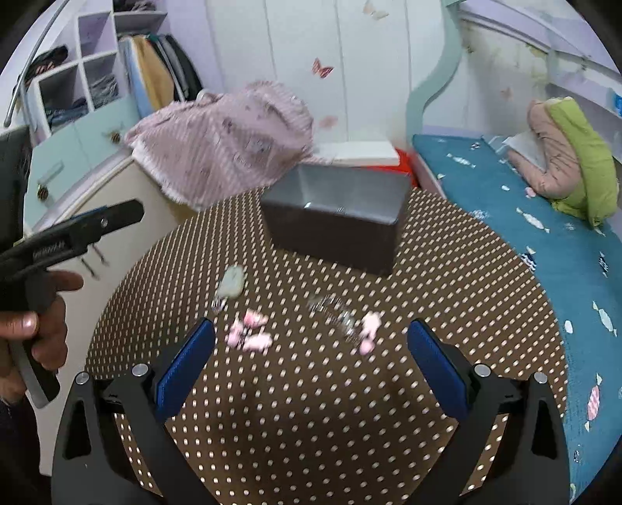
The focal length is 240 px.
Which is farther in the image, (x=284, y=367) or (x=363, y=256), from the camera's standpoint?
(x=363, y=256)

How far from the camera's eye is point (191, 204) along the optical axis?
0.914 metres

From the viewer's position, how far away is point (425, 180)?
106.6 centimetres

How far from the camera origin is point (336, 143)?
1.398 m

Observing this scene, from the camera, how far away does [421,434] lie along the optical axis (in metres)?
0.121

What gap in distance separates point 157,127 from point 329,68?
38.64 inches

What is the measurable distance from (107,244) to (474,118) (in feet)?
6.731

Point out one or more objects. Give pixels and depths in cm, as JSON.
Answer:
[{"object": "pink charm", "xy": [371, 325], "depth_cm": 19.0}]

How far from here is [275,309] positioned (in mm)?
223

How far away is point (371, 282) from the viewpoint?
23.0 cm

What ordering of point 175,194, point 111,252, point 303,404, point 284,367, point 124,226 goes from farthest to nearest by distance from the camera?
1. point 175,194
2. point 111,252
3. point 284,367
4. point 303,404
5. point 124,226

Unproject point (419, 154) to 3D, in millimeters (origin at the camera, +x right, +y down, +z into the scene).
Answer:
(591, -538, 1128)

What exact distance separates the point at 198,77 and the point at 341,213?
1.483 m

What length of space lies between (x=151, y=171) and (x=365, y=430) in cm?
108.8

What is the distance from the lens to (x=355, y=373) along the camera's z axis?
16.8 centimetres

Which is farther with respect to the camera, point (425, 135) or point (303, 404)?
point (425, 135)

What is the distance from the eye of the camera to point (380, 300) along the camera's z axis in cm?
21.4

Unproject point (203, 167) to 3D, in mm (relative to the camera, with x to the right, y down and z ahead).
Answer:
(-402, -321, 798)
